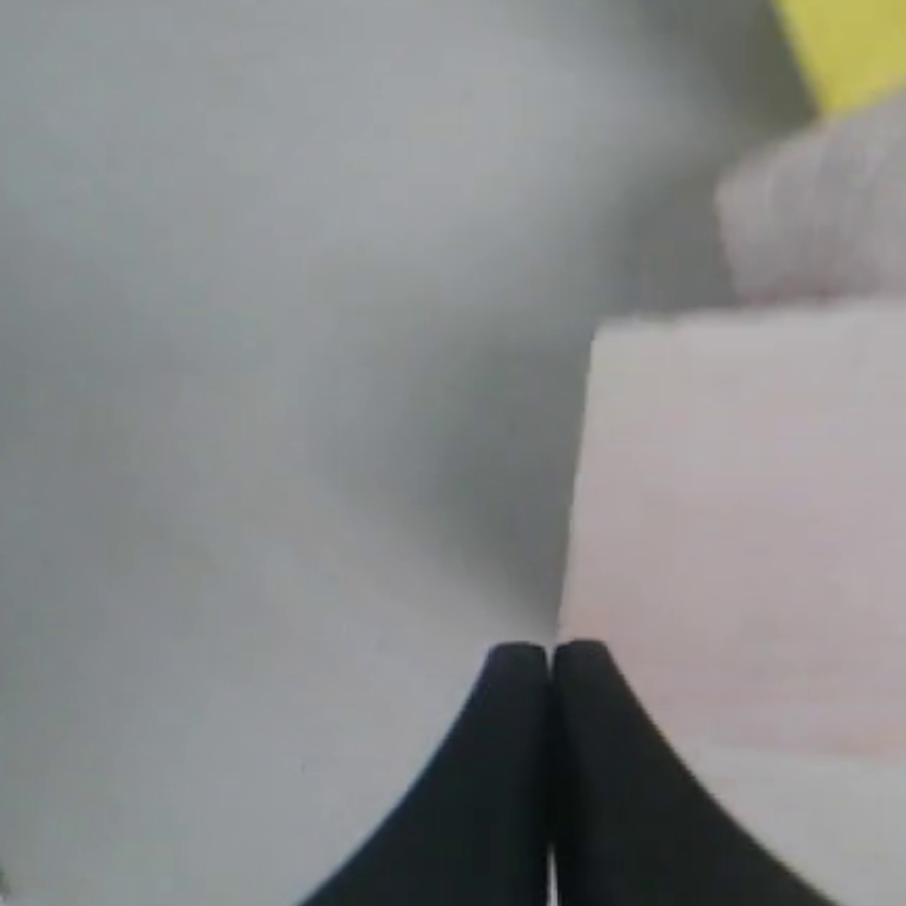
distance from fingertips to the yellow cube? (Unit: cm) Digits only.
20.4
